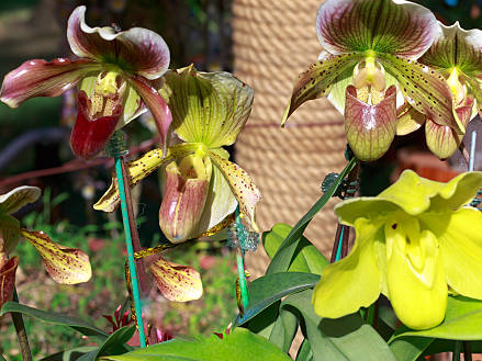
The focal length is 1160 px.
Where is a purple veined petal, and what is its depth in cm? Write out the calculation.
Pixel: (376, 25)
Edge pixels: (315, 21), (438, 30)
Span in the image = √((438 − 315)² + (30 − 21)²) = 123 px
True span ≈ 8.5 cm
Depth = focal length × true span / span in the image = 1160 × 8.5 / 123 = 80.2 cm
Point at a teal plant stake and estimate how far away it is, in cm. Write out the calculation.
Pixel: (130, 251)
Edge pixels: (114, 133), (143, 346)
Span in the image = √((143 − 114)² + (346 − 133)²) = 215 px
True span ≈ 15.5 cm
Depth = focal length × true span / span in the image = 1160 × 15.5 / 215 = 83.6 cm
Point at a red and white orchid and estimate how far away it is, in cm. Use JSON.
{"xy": [374, 68], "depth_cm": 82.8}
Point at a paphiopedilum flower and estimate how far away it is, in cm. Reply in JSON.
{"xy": [416, 251], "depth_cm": 79.2}
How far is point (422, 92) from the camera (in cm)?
83.1
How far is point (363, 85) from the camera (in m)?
0.825
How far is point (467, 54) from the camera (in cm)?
83.1
